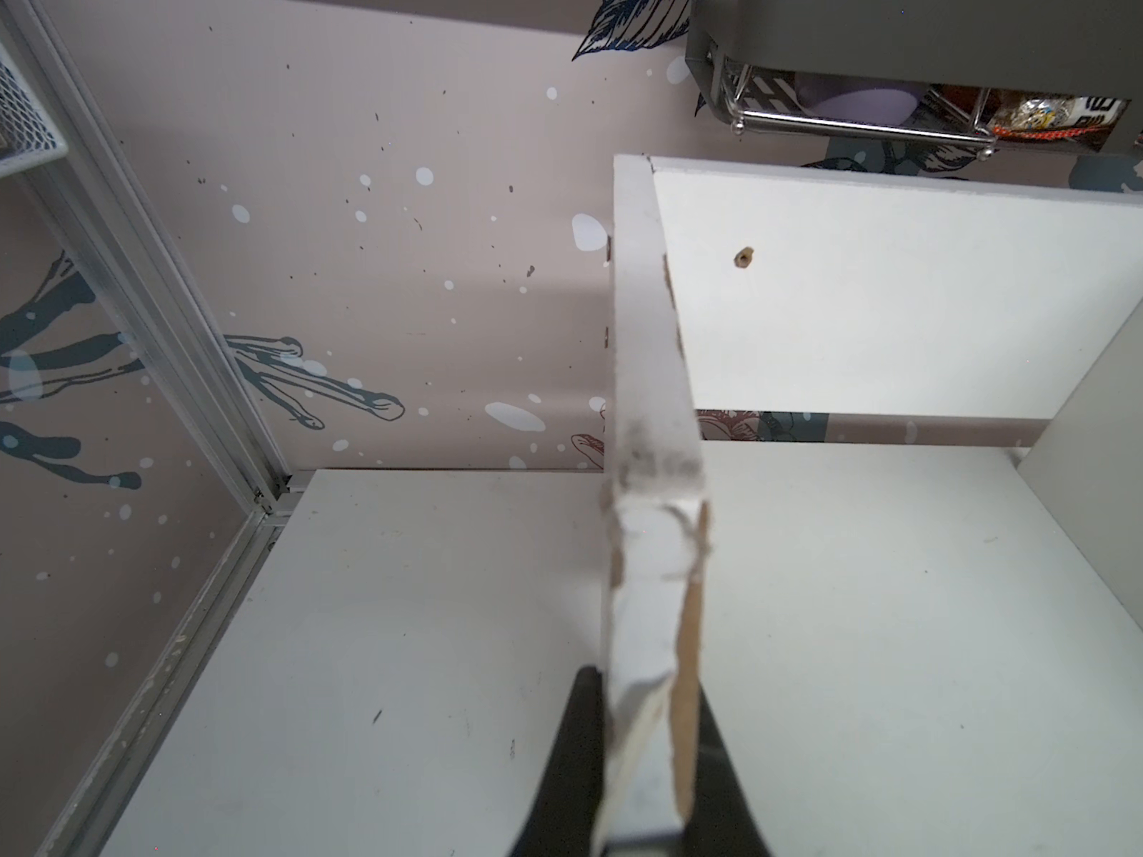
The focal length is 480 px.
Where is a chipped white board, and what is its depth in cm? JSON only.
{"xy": [921, 296], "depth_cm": 15.7}
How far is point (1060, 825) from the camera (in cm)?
12.7
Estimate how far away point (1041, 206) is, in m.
0.14
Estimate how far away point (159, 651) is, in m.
0.41
